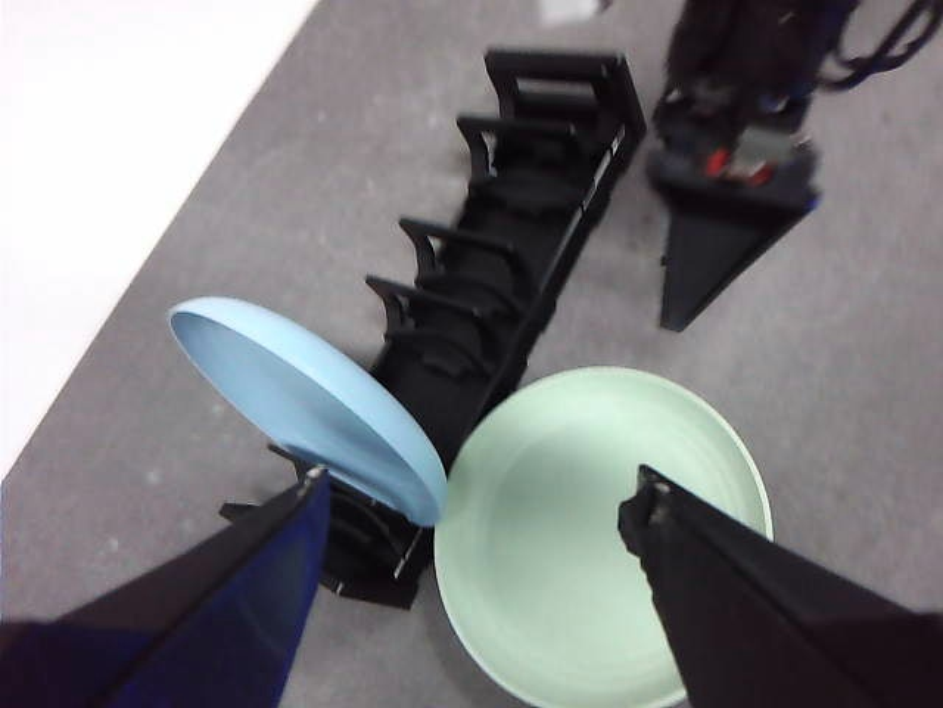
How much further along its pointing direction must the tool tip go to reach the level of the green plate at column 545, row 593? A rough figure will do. 0.23 m
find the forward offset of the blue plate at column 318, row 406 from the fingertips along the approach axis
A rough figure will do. 0.31 m
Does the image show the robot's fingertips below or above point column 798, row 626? above
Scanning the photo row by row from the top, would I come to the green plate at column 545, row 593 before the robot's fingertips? no
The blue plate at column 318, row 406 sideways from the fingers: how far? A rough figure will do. left: 0.11 m
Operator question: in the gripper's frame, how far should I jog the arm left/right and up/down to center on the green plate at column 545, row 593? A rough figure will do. right: 0.04 m; down: 0.22 m
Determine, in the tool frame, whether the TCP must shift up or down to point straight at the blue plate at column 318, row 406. down
